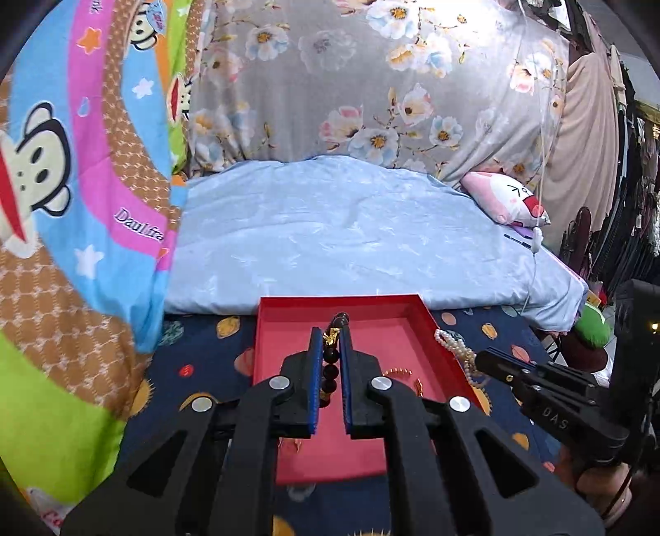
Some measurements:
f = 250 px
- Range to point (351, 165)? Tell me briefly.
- Point (351, 165) lies at roughly 39.6 inches from the camera.
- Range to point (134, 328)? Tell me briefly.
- Point (134, 328) lies at roughly 10.2 inches from the camera.
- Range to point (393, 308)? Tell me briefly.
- Point (393, 308) lies at roughly 15.3 inches from the camera.
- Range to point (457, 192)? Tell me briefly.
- Point (457, 192) lies at roughly 41.2 inches from the camera.
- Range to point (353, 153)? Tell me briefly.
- Point (353, 153) lies at roughly 40.6 inches from the camera.
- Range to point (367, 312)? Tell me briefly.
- Point (367, 312) lies at roughly 15.1 inches from the camera.
